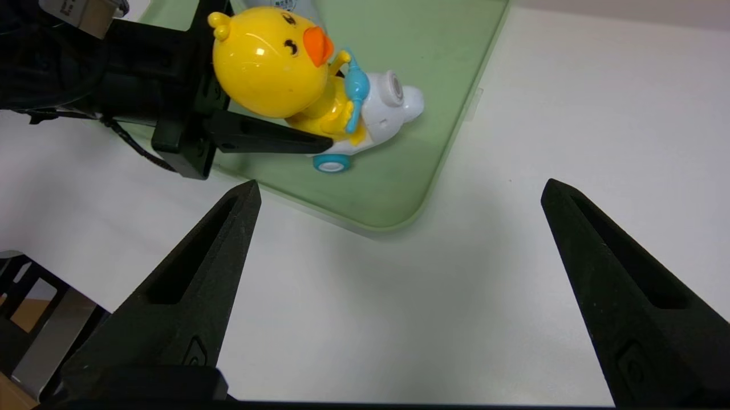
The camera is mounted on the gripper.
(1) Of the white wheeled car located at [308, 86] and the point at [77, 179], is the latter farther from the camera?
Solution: yes
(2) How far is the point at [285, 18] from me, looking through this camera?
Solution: It's roughly 17.4 cm from the lens.
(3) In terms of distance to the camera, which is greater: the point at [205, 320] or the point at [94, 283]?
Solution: The point at [94, 283] is the farther one.
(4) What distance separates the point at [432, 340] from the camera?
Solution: 23.8 cm, roughly.
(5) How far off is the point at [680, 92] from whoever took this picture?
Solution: Looks like 25.2 cm.
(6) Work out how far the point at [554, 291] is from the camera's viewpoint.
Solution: About 23.0 cm.
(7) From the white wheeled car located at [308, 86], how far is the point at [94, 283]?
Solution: Somewhere around 28.1 cm.
